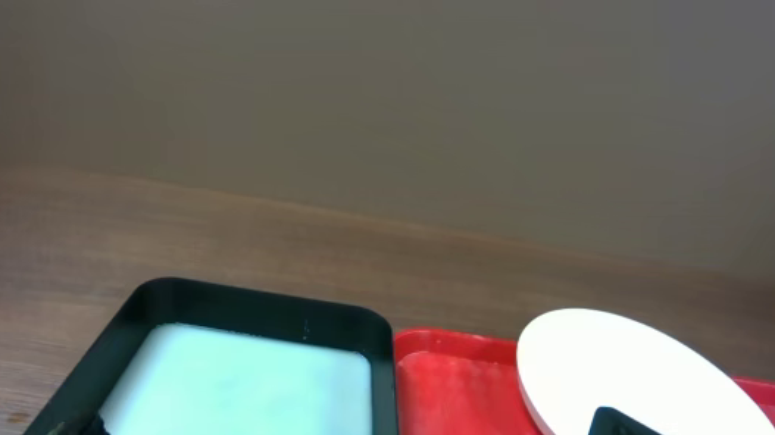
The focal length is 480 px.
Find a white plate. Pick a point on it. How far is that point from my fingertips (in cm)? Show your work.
Where the fingertips would meet: at (344, 434), depth ≈ 9.5 cm
White plate: at (599, 360), depth ≈ 40.0 cm
Forward = object depth − fingertip depth = 40.0 − 9.5 = 30.5 cm
Right of the fingertips ≈ 21.2 cm
Down from the fingertips ≈ 4.7 cm
Distance = √(forward² + right² + down²) = √(30.5² + 21.2² + 4.7²) = 37.4 cm
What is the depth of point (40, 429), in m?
0.231
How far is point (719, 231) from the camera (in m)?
0.628
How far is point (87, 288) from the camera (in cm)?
39.7
